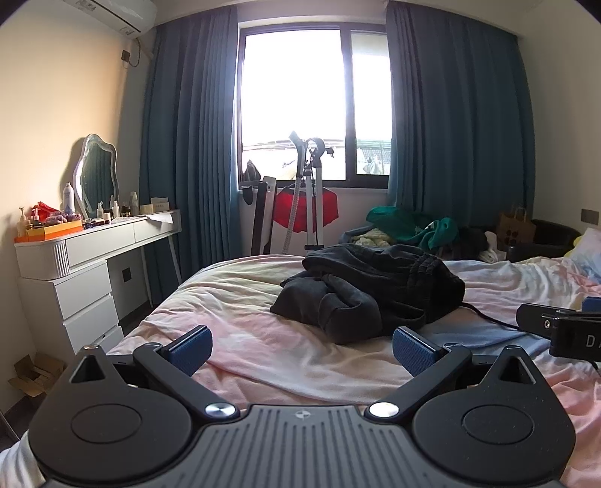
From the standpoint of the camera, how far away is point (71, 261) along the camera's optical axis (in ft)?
3.144

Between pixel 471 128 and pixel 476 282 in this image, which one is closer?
pixel 476 282

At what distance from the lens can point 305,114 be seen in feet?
7.146

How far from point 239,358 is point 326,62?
8.192 ft

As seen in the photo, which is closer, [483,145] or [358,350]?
[358,350]

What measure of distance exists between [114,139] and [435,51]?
2.708 meters

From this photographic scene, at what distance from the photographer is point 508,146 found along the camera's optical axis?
5.846 feet

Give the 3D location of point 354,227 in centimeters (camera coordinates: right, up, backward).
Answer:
(36.2, 24.5, -213.2)

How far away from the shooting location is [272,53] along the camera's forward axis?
205.5cm

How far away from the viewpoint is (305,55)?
2.036 meters

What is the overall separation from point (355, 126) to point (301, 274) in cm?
190.8

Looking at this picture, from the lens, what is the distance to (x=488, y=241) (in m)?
1.560

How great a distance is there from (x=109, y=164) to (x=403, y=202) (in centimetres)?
228.5

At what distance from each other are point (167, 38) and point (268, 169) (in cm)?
183.8

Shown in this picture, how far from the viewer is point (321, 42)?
6.523 feet

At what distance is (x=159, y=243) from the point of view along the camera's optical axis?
2.206m

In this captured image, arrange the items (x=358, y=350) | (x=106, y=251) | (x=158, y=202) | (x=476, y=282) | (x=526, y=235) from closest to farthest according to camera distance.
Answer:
(x=358, y=350) < (x=476, y=282) < (x=106, y=251) < (x=526, y=235) < (x=158, y=202)

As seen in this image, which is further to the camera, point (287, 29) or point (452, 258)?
point (287, 29)

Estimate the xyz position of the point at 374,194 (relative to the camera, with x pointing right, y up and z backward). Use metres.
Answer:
(0.525, 0.503, -2.103)

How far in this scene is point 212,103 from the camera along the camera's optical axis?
2.023m

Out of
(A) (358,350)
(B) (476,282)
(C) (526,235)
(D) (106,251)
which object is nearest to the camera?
(A) (358,350)

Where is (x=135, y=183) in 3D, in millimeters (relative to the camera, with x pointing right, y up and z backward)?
(-1519, 684, -2119)

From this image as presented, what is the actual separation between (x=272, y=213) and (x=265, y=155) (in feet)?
2.869
